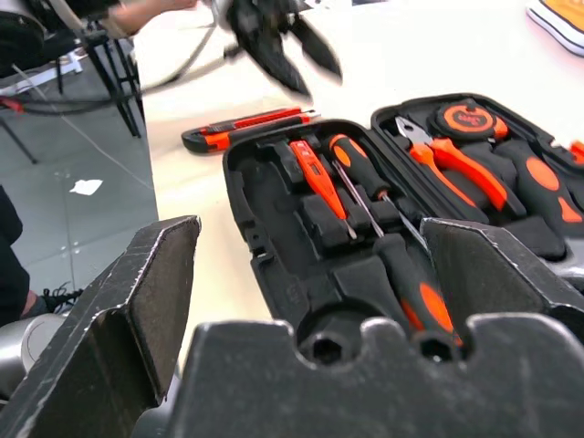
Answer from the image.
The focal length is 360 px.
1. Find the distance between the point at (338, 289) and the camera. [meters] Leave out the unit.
0.231
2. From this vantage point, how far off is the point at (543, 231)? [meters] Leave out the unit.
0.254
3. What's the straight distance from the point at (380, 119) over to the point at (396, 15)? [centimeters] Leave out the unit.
41.0
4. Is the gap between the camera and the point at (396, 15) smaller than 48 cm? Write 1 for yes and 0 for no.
0
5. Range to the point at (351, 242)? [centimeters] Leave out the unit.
26.4
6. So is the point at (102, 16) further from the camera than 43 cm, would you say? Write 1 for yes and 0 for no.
0
